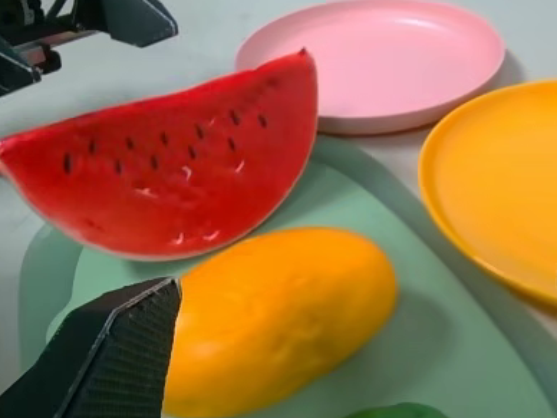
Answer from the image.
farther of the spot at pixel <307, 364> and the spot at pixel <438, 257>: the spot at pixel <438, 257>
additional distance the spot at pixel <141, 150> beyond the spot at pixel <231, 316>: 6.7 centimetres
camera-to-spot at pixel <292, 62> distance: 27.8 centimetres
